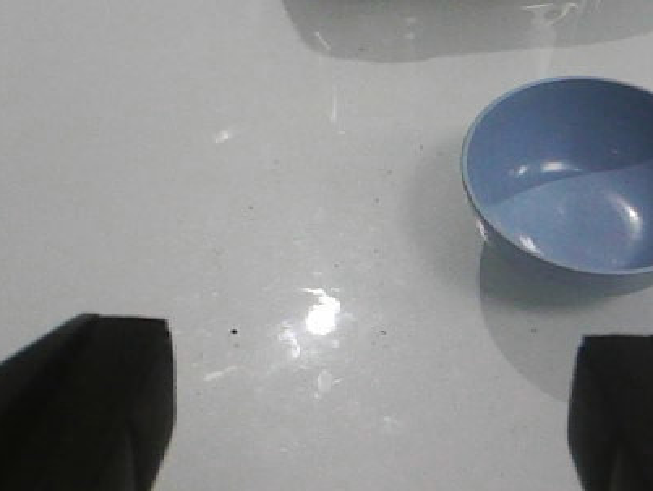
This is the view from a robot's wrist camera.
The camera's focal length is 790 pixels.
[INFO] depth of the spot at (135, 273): 45cm
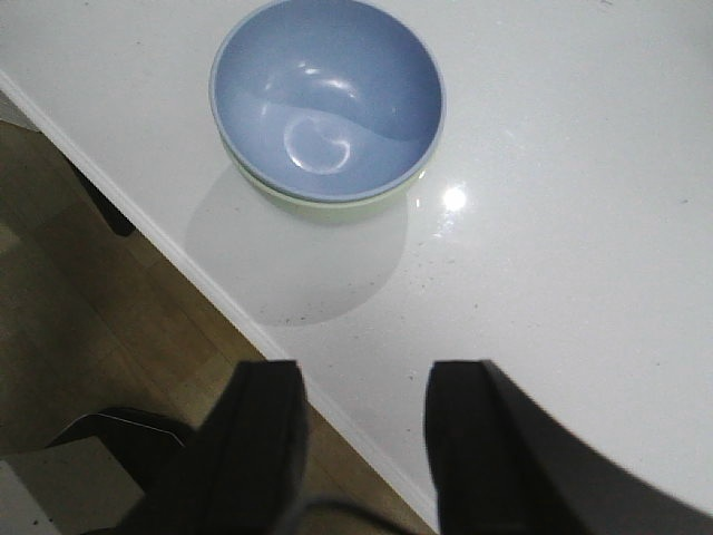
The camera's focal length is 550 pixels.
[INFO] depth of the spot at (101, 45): 42cm
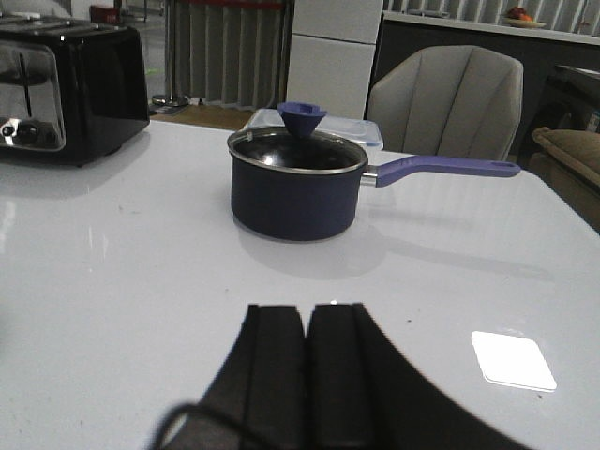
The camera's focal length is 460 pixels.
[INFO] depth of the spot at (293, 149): 57cm
